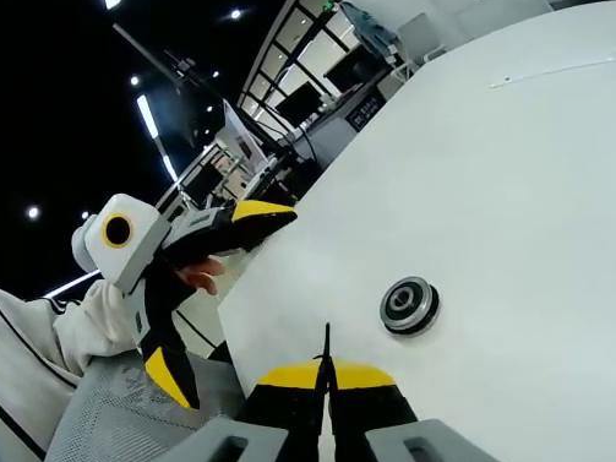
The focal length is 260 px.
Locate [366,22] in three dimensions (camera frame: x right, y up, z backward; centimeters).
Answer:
(49.4, 187.7, -172.6)

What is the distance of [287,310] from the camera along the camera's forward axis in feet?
1.044

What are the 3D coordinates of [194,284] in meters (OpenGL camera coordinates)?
(-0.124, -0.057, -0.257)

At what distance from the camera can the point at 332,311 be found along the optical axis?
0.248m

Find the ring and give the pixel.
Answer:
(409,305)

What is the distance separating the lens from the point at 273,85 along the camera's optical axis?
4.354 m

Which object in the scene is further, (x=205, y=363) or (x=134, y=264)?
(x=205, y=363)

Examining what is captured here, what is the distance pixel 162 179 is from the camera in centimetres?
481.8

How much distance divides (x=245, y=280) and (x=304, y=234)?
0.586ft

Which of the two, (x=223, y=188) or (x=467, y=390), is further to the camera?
(x=223, y=188)

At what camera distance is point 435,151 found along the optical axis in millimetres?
309

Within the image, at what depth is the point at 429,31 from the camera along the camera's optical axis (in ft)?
4.877

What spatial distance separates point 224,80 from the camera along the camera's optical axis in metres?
4.008

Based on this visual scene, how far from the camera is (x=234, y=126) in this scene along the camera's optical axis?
81.4cm

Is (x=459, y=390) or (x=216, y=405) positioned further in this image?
(x=216, y=405)

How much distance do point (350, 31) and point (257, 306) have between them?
12.073ft

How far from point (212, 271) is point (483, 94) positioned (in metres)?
0.462
